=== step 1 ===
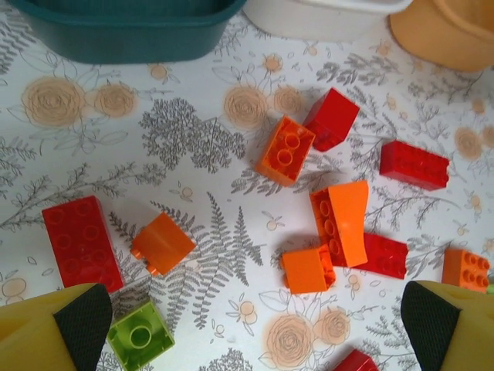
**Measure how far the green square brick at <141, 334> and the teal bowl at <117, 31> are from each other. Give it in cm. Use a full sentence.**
The straight-line distance between the green square brick at <141, 334> and the teal bowl at <117, 31> is 18.9 centimetres.

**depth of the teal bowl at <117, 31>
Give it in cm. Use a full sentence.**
In camera coordinates, the teal bowl at <117, 31> has a depth of 18.4 centimetres.

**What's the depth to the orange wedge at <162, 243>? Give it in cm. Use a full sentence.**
The estimated depth of the orange wedge at <162, 243> from the camera is 19.4 centimetres.

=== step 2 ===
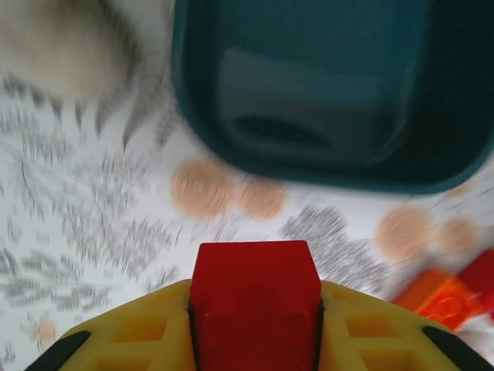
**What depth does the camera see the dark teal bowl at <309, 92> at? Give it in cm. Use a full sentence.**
As far as I can tell, the dark teal bowl at <309, 92> is 19.8 centimetres from the camera.

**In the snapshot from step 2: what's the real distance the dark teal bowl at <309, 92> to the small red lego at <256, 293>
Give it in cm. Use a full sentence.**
The direct distance between the dark teal bowl at <309, 92> and the small red lego at <256, 293> works out to 15.8 centimetres.

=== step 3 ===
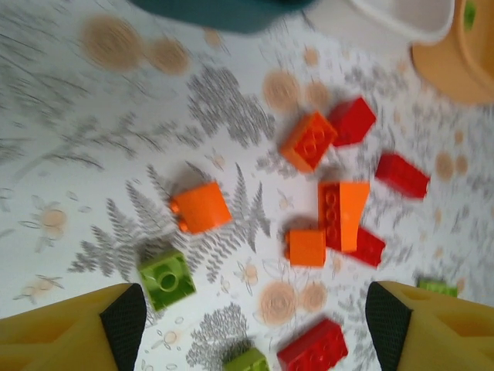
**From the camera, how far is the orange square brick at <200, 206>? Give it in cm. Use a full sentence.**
The orange square brick at <200, 206> lies at roughly 21.6 centimetres from the camera.

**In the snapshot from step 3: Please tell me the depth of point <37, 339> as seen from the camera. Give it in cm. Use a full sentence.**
Point <37, 339> has a depth from the camera of 6.8 centimetres.

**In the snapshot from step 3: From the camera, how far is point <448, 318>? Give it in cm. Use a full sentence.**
Point <448, 318> lies at roughly 6.9 centimetres from the camera.

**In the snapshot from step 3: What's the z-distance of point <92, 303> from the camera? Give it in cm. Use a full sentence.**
Point <92, 303> lies at roughly 7.6 centimetres from the camera.

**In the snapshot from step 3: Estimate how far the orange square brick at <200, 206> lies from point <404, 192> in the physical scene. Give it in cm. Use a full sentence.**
Measured point to point, point <404, 192> and the orange square brick at <200, 206> are 24.3 centimetres apart.

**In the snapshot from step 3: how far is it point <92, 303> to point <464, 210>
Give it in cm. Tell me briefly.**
Straight-line distance, point <92, 303> to point <464, 210>: 47.6 centimetres.

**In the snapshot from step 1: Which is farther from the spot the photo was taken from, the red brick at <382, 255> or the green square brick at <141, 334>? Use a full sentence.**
Between the green square brick at <141, 334> and the red brick at <382, 255>, the one that lies farther from the camera is the red brick.

